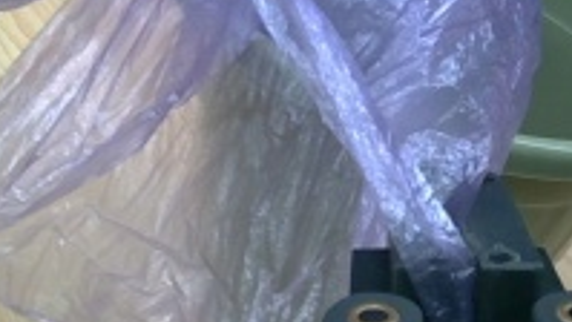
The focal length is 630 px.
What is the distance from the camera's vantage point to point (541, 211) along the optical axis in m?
0.200

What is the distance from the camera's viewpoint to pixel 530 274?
0.235ft

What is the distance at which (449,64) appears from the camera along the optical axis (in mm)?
103

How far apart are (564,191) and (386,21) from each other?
115mm

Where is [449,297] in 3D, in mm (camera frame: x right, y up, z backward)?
(21, -17, -77)

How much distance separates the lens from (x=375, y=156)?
87 millimetres

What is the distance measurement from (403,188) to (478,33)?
0.040 meters

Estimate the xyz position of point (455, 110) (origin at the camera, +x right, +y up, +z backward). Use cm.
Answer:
(2.8, 0.8, -9.9)

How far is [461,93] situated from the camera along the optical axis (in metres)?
0.101

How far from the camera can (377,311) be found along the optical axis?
0.070 meters

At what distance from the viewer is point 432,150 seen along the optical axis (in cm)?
9.4

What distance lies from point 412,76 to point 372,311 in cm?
4.5

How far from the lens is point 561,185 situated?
0.187 m
